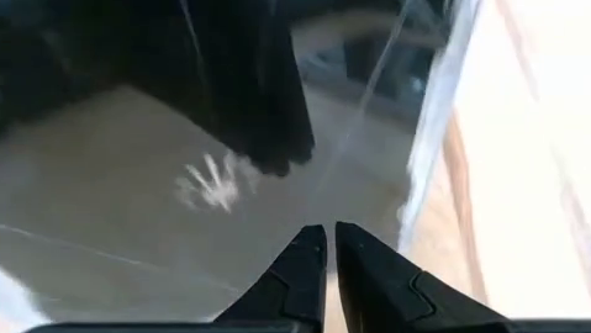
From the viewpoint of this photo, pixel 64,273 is 140 mm away.
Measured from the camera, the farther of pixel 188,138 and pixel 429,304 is pixel 188,138.
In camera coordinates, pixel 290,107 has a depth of 166 mm.
